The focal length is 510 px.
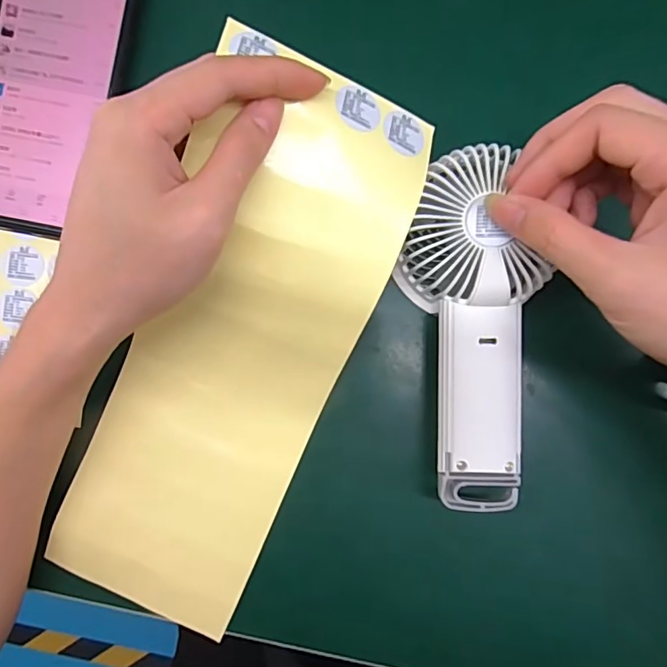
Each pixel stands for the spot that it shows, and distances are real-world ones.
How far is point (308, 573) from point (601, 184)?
24.5 centimetres

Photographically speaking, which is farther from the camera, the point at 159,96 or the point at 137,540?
the point at 137,540

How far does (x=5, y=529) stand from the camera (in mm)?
229

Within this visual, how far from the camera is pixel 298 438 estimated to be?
277 millimetres

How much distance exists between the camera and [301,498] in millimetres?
280

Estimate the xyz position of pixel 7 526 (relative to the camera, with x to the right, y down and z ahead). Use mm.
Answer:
(-157, 93, 229)

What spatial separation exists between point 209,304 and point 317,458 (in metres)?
0.10

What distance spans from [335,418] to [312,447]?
20mm

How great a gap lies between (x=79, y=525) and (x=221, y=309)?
14.8 cm

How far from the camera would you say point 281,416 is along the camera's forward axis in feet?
0.90

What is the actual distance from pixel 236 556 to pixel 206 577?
0.02 m

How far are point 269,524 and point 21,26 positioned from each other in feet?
1.01

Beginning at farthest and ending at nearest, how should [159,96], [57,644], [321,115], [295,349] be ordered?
[57,644] > [295,349] > [321,115] > [159,96]

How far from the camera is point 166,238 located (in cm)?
19.5

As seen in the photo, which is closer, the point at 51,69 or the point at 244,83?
the point at 244,83

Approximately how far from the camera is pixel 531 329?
297mm

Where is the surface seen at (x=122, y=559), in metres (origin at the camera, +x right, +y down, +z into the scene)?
(-0.118, 0.126, 0.270)

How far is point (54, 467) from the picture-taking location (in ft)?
0.81

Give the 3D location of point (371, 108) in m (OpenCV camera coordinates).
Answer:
(0.017, -0.105, 0.243)

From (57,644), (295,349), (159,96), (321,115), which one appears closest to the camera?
(159,96)

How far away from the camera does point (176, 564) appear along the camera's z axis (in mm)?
269

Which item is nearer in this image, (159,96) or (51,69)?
(159,96)

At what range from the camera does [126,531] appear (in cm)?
26.9
